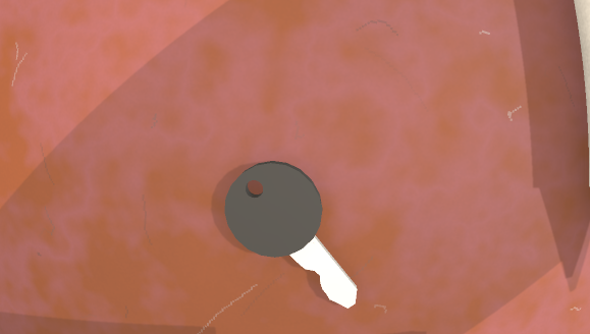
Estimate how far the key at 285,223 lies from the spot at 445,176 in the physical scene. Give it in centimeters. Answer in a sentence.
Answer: The real-world distance between the spot at 445,176 and the key at 285,223 is approximately 3.8 cm.
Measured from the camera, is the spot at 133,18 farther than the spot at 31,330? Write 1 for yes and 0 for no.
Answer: 0
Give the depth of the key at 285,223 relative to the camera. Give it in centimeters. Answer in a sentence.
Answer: The key at 285,223 appears at a camera distance of 9.2 cm.
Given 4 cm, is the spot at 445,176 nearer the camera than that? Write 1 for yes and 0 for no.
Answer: 0
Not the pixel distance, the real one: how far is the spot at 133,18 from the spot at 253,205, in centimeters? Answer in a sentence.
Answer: Measured point to point, the spot at 133,18 and the spot at 253,205 are 5.2 cm apart.
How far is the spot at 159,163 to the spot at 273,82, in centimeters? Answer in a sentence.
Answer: The spot at 273,82 lies at a distance from the spot at 159,163 of about 3.3 cm.
